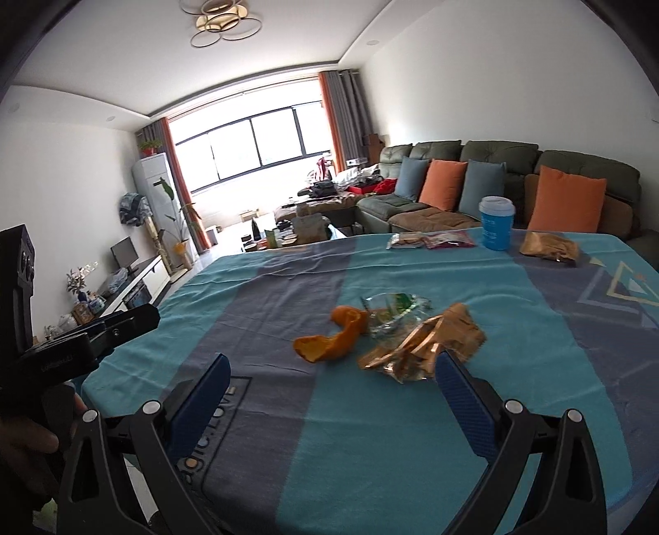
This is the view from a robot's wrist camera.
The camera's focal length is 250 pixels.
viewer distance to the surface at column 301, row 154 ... 4.41 m
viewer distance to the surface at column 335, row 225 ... 2.58 m
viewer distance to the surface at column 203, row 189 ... 4.38 m
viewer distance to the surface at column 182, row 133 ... 3.58 m
